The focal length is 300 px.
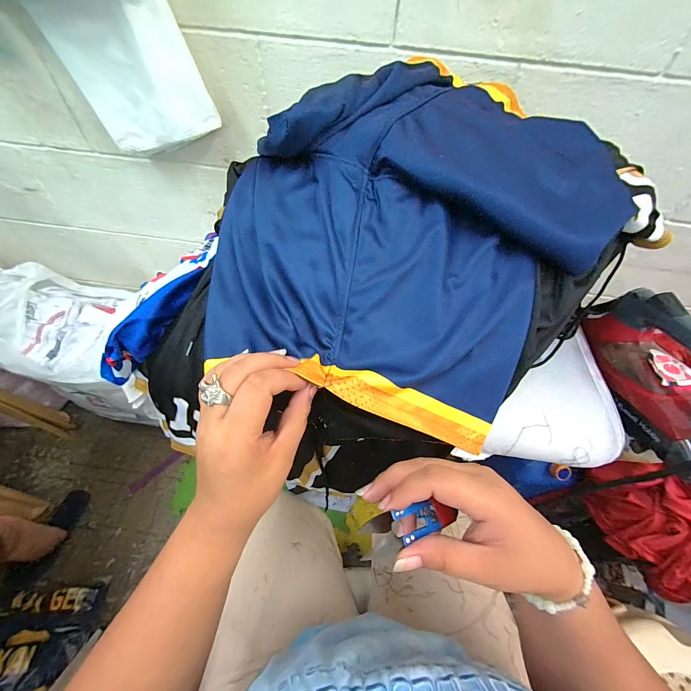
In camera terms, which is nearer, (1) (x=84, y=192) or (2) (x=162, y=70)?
(2) (x=162, y=70)

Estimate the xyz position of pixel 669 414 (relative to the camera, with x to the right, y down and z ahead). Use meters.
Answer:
(0.403, 0.085, 0.368)

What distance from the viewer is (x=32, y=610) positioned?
2.430 ft

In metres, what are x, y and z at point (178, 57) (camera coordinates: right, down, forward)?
(-0.257, -0.443, 0.456)

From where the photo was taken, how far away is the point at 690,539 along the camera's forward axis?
0.547m

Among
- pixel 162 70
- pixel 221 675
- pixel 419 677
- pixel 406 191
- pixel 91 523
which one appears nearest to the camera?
pixel 419 677

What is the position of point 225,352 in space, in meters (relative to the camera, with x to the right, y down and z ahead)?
(-0.114, 0.007, 0.280)

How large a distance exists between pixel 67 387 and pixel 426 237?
1041 millimetres

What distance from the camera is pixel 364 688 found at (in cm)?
18.1

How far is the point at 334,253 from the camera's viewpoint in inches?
9.88

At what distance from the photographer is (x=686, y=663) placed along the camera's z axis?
16.75 inches

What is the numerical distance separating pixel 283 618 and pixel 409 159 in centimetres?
53.9

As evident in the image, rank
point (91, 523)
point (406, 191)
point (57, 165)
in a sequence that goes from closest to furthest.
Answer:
1. point (406, 191)
2. point (57, 165)
3. point (91, 523)

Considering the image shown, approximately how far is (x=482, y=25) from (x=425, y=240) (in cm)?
42.4

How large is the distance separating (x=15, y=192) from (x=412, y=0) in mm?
950

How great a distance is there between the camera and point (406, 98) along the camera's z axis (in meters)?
0.267

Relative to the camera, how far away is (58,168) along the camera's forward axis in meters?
0.670

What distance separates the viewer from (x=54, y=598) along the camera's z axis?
74.8 cm

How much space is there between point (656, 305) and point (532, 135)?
0.296 meters

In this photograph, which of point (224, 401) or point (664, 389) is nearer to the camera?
point (224, 401)

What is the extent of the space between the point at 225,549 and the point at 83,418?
121.7 centimetres

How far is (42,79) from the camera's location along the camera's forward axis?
0.539m

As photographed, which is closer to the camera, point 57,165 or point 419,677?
point 419,677
